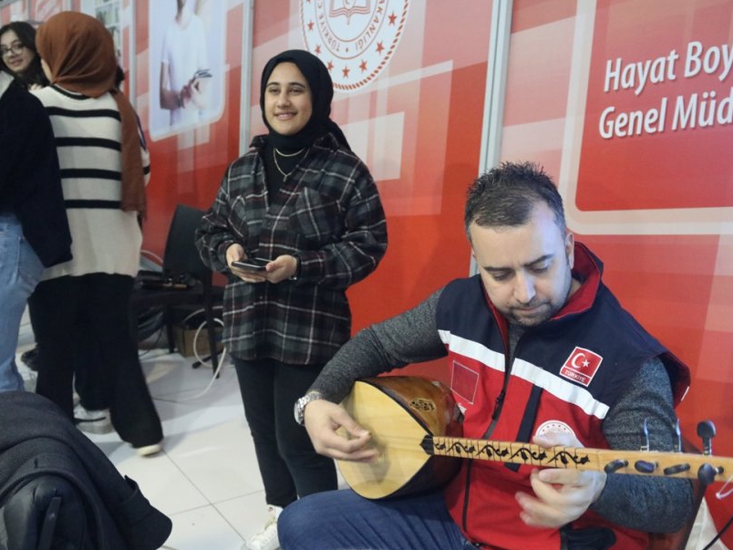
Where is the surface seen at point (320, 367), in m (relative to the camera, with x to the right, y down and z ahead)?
(-0.13, 0.26, 1.72)

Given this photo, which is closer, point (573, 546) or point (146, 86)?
point (573, 546)

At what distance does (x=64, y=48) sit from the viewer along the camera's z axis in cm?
210

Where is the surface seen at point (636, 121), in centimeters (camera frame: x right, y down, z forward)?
(73, -42, 163)

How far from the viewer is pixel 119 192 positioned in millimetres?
2279

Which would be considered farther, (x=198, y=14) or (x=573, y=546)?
(x=198, y=14)

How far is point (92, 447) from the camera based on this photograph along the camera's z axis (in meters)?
1.01

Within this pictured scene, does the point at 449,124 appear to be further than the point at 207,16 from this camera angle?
No

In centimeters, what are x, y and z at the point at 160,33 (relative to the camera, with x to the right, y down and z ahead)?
(-147, -173, 434)

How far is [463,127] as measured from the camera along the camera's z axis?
2.17 m

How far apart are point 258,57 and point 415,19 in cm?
126

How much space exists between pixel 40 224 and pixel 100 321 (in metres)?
0.47

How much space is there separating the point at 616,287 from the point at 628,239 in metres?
0.15

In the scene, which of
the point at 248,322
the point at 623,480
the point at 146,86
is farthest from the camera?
the point at 146,86

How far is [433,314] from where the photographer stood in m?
1.31

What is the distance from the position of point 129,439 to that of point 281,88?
5.41 ft

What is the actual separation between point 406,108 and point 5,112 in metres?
1.39

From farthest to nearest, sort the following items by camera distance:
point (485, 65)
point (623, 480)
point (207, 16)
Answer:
point (207, 16)
point (485, 65)
point (623, 480)

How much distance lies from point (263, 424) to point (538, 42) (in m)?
1.46

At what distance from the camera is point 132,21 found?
15.4 ft

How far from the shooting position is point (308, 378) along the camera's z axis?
1.71 meters

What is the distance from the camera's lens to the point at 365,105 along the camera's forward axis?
262 centimetres

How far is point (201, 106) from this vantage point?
12.9ft
